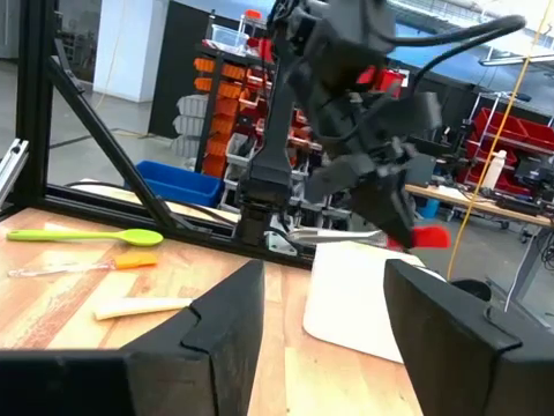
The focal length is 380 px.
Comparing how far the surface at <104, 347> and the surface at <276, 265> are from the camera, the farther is the surface at <276, 265>.
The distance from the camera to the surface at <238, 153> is 239.2 cm.
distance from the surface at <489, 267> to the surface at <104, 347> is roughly 370.6 cm
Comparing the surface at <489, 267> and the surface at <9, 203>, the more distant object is the surface at <489, 267>.
